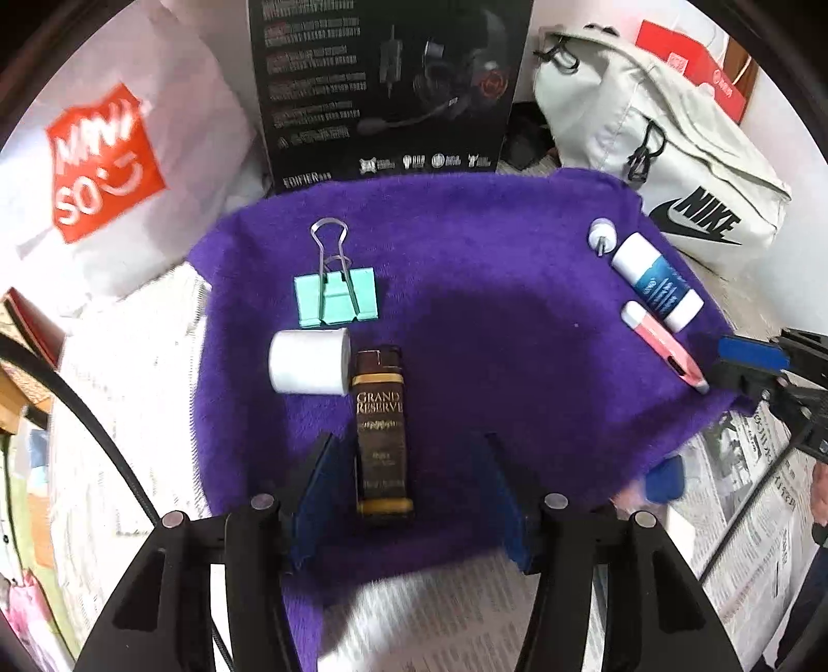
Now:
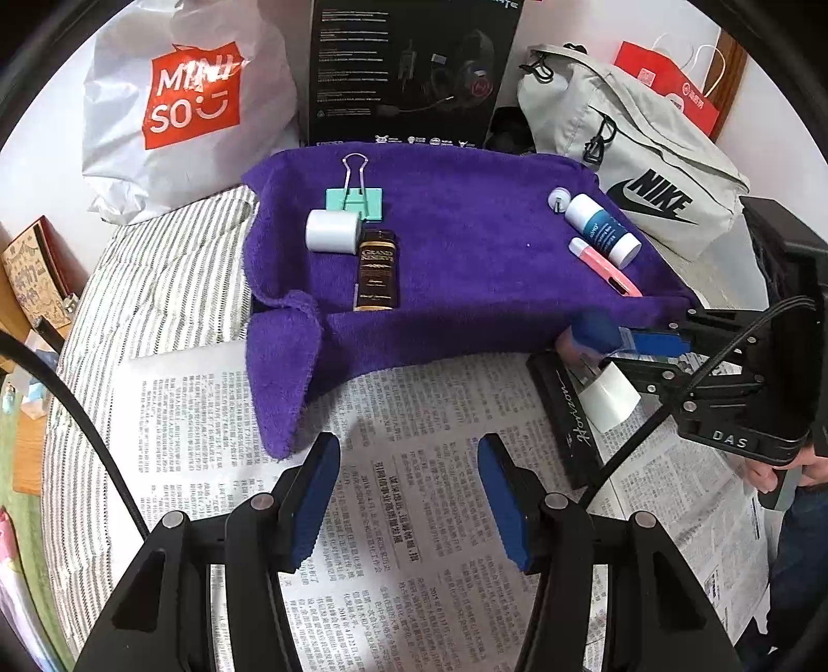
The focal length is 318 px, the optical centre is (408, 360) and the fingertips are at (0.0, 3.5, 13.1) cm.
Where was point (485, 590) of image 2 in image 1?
out of view
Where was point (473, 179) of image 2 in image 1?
[494, 217]
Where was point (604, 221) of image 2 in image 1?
[663, 275]
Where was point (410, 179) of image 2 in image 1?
[411, 230]
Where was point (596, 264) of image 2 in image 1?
[654, 338]
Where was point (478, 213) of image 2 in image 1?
[507, 276]
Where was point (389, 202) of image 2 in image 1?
[387, 277]
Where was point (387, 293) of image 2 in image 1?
[398, 475]
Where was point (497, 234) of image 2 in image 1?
[535, 317]
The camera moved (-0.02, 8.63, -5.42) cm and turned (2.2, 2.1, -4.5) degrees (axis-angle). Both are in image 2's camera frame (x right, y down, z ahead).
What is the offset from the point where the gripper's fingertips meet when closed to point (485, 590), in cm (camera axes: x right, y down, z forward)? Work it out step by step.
Same point in image 1: out of view, so can't triangulate
Estimated depth ≈ 11.1 cm
Right of the camera ≈ 3.4 cm
Down from the camera ≈ 10.2 cm
Offset = (right, down, depth) − fingertips = (3.4, 10.2, 11.1) − (0.0, 3.5, 13.1) = (3.4, 6.7, -2.0) cm
Between the fingers? no
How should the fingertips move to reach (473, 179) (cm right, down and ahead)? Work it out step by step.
Same point in image 1: (494, 217)
Lens distortion: too large to triangulate
Estimated depth ≈ 27.0 cm
Right of the camera ≈ 6.4 cm
Down from the camera ≈ -17.8 cm
Offset = (right, down, depth) − fingertips = (6.4, -17.8, 27.0) − (0.0, 3.5, 13.1) = (6.4, -21.3, 13.9) cm
Between the fingers? no
